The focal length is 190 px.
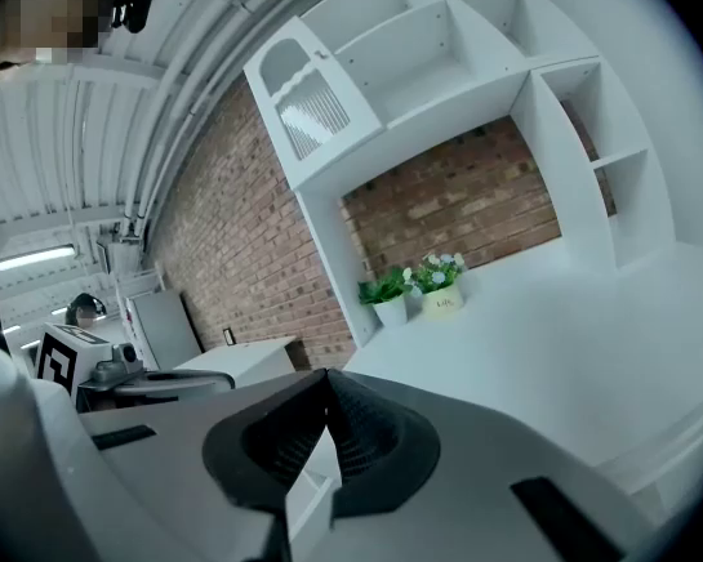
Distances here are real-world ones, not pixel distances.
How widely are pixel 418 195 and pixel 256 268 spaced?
97.7 centimetres

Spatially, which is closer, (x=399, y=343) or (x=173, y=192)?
(x=399, y=343)

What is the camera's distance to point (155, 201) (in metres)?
1.575

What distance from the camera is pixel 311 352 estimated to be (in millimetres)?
1080

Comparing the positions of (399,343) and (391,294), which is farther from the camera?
(391,294)

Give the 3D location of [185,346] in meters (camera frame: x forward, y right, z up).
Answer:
(1.579, -1.737, -0.709)

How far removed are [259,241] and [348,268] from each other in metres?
0.687

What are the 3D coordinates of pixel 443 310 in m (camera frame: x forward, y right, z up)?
(0.557, 0.272, -0.086)

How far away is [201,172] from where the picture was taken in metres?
1.160

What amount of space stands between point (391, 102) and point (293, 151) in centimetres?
42.2

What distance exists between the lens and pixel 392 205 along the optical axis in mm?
723

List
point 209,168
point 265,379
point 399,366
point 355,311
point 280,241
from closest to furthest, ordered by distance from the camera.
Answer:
point 399,366
point 355,311
point 265,379
point 280,241
point 209,168

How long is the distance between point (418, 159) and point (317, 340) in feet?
3.209

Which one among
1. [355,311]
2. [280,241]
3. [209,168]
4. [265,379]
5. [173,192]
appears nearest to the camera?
[355,311]

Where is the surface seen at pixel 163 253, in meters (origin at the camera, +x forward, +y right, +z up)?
(1.843, -2.421, 0.356)

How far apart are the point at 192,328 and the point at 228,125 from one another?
6.971 ft

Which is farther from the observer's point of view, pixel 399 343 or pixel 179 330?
pixel 179 330

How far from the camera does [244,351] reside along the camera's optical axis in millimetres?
1116

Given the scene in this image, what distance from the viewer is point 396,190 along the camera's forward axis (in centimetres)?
70.1

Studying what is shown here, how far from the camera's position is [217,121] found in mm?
984

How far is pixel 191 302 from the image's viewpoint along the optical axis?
5.514 ft

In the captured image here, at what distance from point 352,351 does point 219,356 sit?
1003mm

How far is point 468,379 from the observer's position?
11.14 inches
